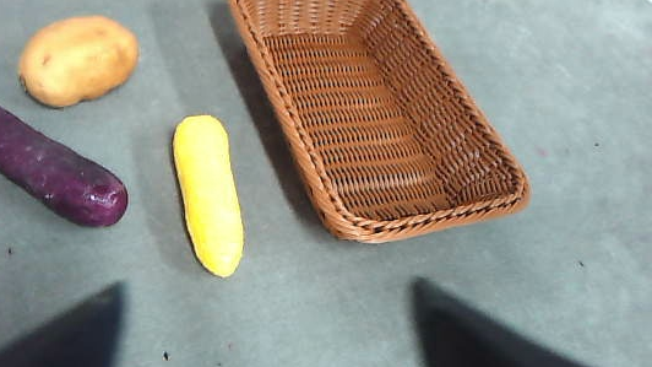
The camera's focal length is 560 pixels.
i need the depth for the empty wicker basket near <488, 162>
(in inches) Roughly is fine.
19 inches
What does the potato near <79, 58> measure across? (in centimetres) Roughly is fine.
6 centimetres
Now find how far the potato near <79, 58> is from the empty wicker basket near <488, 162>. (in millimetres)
342 millimetres
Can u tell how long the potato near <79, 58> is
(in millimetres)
94 millimetres
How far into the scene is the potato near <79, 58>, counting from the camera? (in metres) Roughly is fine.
0.42 metres
